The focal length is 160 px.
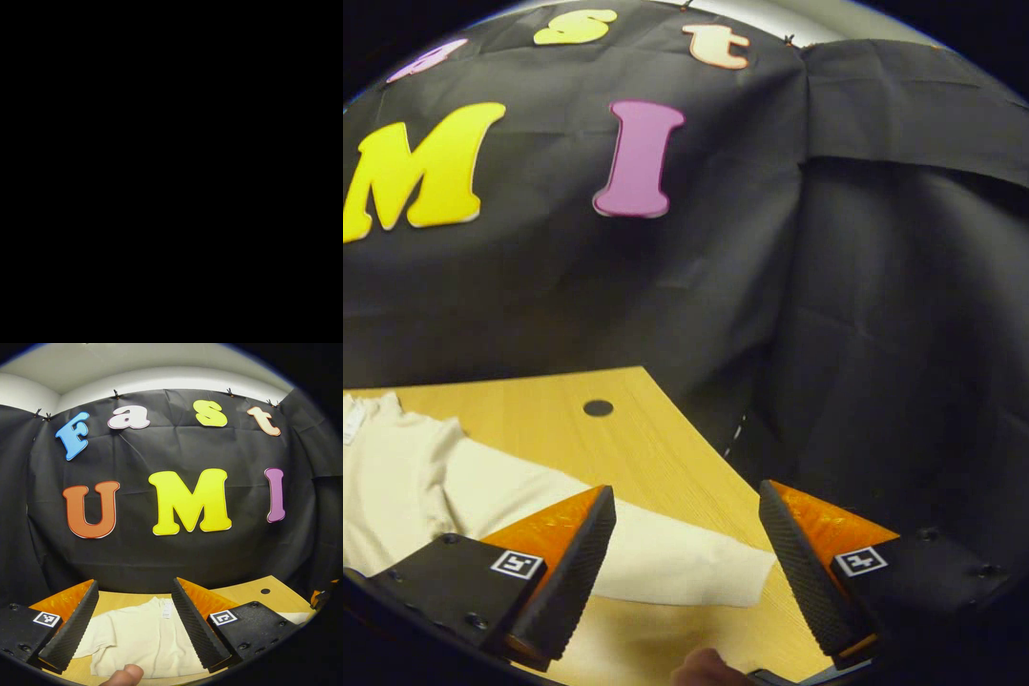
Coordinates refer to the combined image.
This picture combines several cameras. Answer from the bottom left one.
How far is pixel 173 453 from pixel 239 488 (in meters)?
0.34

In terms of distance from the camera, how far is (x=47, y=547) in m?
0.60

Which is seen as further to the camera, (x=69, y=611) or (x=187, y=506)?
(x=187, y=506)

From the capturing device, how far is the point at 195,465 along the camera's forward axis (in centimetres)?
62.6

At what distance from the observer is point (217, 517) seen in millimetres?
625

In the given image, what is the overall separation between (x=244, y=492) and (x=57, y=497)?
0.91 m

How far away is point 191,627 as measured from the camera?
0.256 feet

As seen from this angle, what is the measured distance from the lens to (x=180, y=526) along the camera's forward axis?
2.040ft

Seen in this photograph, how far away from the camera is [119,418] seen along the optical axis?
63.4cm

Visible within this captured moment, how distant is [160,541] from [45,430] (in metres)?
1.09

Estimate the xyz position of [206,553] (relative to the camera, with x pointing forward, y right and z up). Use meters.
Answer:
(0.633, 0.158, -0.187)

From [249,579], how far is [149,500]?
2.273 feet

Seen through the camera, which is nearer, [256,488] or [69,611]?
[69,611]

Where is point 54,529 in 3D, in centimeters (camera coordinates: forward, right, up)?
(59.0, -57.4, -8.8)

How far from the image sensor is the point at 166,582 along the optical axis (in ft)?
2.10

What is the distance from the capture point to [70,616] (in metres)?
0.06

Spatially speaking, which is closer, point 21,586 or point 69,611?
point 69,611
